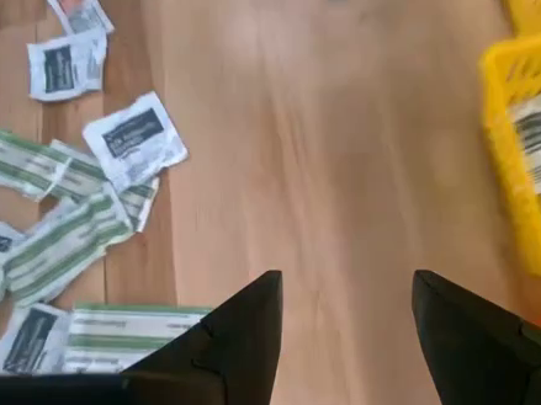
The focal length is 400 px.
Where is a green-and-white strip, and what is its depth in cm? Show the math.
Position in the image: (8, 160)
Edge pixels: (3, 185), (22, 140)
Size in the image = √((22 − 3)² + (185 − 140)²) = 49 px
Actual size ≈ 3.3 cm
Depth = focal length × actual size / size in the image = 400 × 3.3 / 49 = 26.9 cm
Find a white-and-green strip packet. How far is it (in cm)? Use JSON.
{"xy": [117, 332], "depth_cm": 22.3}
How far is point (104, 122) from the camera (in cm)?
26.2
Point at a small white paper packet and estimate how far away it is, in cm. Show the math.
Position in the image: (133, 140)
Edge pixels: (100, 162), (172, 124)
Size in the image = √((172 − 100)² + (162 − 124)²) = 81 px
Actual size ≈ 5.2 cm
Depth = focal length × actual size / size in the image = 400 × 5.2 / 81 = 25.7 cm
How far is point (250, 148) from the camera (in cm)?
24.7
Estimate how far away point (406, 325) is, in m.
0.209
